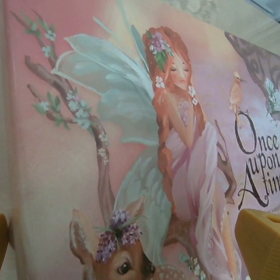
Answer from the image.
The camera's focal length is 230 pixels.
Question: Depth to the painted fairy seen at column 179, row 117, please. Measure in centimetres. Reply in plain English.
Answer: The camera depth at the painted fairy seen at column 179, row 117 is 12.6 centimetres.

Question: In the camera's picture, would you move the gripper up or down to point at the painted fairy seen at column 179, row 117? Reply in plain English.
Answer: As shown by the wrist cam, the gripper reaches the painted fairy seen at column 179, row 117 in aim by moving up.

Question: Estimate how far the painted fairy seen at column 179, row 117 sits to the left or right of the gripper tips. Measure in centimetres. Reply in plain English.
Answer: Laterally, the painted fairy seen at column 179, row 117 lies away from the gripper tips by 3.1 centimetres right.

